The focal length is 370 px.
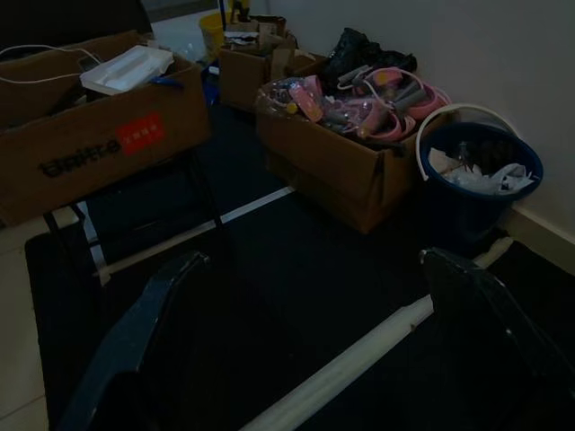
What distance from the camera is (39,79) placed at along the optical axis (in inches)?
33.61

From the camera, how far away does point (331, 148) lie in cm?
100.1

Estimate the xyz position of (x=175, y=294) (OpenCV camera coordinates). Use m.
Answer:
(-0.026, 0.018, 0.081)

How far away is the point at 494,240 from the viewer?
1062 mm

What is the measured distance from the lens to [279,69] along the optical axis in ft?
4.617

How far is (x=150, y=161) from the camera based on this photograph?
81.5 centimetres

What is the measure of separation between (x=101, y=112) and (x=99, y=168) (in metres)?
0.119

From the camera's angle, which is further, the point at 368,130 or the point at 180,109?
the point at 368,130

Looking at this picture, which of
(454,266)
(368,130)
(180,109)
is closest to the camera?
(454,266)

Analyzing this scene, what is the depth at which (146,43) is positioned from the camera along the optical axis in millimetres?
866

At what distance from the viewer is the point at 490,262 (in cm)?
101.2

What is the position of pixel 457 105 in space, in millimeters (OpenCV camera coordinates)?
(447, -291, 976)

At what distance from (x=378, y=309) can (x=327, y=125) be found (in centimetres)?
51.3

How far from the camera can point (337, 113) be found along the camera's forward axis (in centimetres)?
101.7

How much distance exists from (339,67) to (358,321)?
0.775 m

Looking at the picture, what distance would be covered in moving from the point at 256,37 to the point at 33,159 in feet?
3.441

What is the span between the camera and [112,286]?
3.488ft

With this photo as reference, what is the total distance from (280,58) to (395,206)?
734mm

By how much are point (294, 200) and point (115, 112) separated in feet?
2.183

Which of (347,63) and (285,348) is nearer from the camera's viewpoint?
(285,348)

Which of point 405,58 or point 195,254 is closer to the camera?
point 195,254

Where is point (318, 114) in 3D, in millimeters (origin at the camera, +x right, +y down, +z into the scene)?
(77, -277, 1016)

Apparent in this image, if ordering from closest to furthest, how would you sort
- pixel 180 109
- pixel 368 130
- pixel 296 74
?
pixel 180 109 < pixel 368 130 < pixel 296 74
